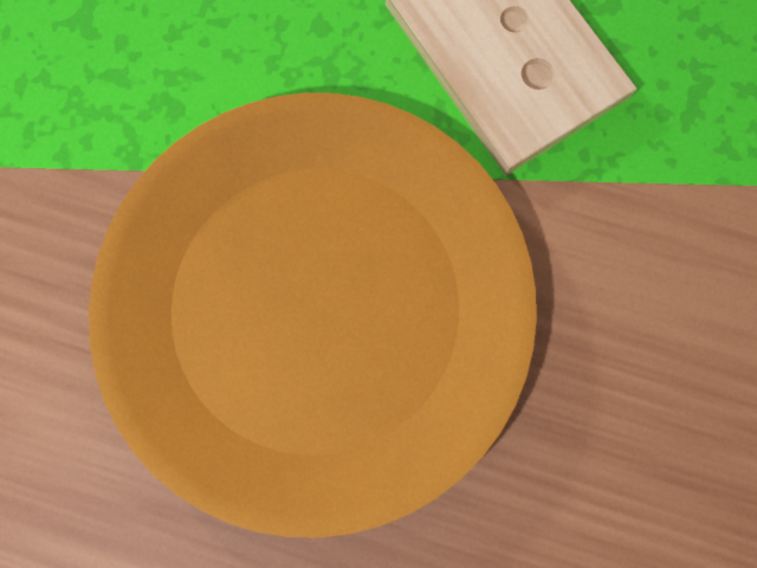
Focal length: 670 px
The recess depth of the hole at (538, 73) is 0.005 metres.
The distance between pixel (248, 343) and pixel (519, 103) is 0.141 metres.
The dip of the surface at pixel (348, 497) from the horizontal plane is 26 degrees.
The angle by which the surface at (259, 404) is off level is 0 degrees.
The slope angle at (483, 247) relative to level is 26 degrees.
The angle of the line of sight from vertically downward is 10 degrees.
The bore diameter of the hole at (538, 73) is 0.013 metres.
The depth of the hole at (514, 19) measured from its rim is 0.004 metres.
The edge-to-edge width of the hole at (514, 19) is 0.012 metres.
